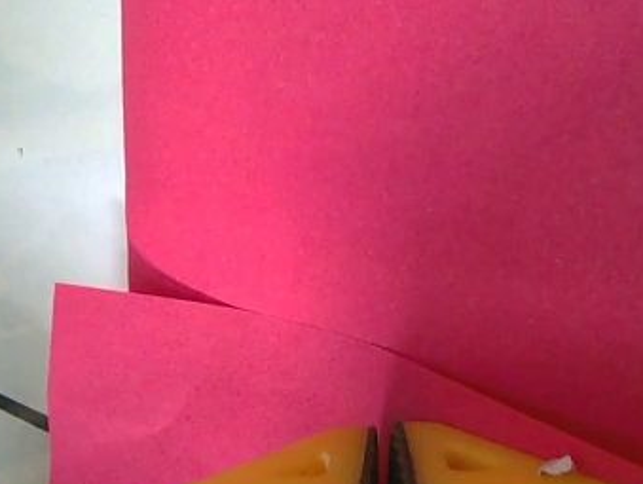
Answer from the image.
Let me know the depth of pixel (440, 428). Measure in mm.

87 mm

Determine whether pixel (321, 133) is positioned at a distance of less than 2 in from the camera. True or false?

False

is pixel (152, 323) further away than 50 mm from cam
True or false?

True

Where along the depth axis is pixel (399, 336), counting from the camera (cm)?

8.9 cm

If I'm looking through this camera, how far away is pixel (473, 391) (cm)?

8.4 cm

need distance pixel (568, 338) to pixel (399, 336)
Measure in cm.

2.1 cm

